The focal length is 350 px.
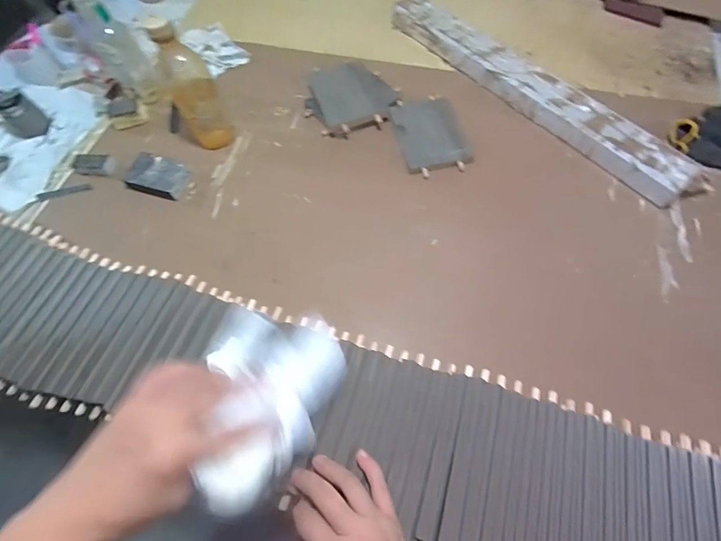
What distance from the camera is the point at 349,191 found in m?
0.61

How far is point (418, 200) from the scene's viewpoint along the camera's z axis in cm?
61.7

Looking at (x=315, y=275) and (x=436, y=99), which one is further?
(x=436, y=99)

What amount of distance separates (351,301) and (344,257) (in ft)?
0.25

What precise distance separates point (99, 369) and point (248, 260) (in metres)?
0.23

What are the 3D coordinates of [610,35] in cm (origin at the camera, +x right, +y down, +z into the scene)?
(53.9, -50.8, 75.2)

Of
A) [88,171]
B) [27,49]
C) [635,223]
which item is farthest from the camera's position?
[27,49]

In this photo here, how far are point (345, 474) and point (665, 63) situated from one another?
98.4cm

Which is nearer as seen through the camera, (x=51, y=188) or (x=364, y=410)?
(x=364, y=410)

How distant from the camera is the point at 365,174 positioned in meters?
0.62

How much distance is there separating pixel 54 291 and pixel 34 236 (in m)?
0.11

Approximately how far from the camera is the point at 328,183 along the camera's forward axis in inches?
24.30

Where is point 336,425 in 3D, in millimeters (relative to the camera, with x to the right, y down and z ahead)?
(-25, 158, 356)

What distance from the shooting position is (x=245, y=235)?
0.57 metres

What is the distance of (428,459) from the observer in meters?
0.34

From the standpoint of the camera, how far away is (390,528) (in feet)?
0.97

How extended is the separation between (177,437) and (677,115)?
91.8cm

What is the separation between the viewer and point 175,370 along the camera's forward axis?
302 millimetres

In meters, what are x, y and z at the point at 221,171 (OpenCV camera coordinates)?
(-0.256, -0.181, 0.639)

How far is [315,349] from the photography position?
1.111ft

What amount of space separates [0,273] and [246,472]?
441mm

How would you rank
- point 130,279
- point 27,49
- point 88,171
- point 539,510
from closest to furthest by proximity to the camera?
point 539,510 → point 130,279 → point 88,171 → point 27,49

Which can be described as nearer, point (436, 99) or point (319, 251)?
point (319, 251)
